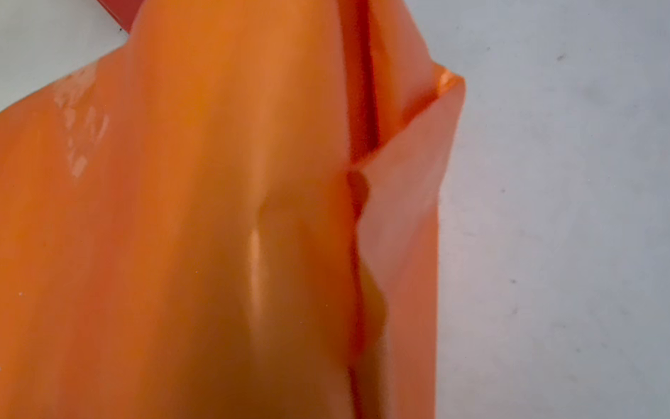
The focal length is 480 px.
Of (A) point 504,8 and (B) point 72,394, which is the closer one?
(B) point 72,394

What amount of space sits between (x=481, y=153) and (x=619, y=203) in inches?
1.29

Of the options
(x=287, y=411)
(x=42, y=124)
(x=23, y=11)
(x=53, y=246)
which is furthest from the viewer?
(x=23, y=11)

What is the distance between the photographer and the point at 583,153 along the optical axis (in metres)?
0.139

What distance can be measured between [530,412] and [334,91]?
0.295ft

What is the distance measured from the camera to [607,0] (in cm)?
14.7

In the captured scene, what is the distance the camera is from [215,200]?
7.4cm

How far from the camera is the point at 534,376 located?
0.425 ft

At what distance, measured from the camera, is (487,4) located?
0.529 ft

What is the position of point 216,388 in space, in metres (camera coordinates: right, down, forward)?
(-0.018, 0.024, 0.068)

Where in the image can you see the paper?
(158, 226)

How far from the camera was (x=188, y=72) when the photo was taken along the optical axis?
85 millimetres

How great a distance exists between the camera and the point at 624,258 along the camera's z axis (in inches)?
5.10

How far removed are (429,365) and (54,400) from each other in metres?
0.093

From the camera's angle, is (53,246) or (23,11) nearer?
(53,246)

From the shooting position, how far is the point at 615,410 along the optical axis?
0.402ft

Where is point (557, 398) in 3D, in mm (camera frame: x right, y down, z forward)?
(48, 40, 127)

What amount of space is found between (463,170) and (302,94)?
0.083 meters
